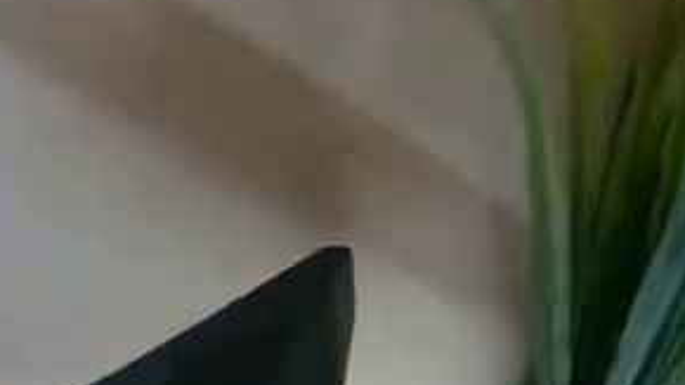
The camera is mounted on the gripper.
At what distance from the camera does the spot at [201, 301] appear in centimeters? Leave out the unit.
12.8

What distance is the spot at [53, 98] from the camera at in centimeters? Leave out the unit.
11.6

Could you figure out which of the spot at [102, 83] and the spot at [159, 360] is farther away?
spot at [102, 83]

Checking: how far is the spot at [454, 239] from my camera right now in centimeters? Leave out the unit.
12.2

